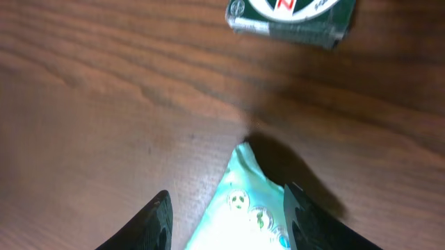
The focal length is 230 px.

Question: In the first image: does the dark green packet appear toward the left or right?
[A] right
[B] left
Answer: A

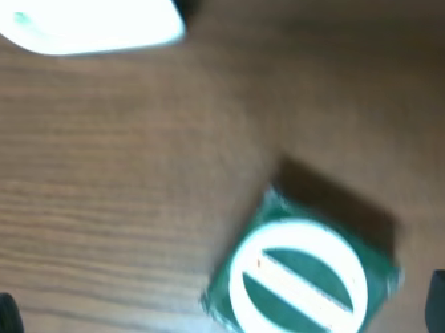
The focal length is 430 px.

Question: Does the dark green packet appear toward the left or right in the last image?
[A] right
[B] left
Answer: A

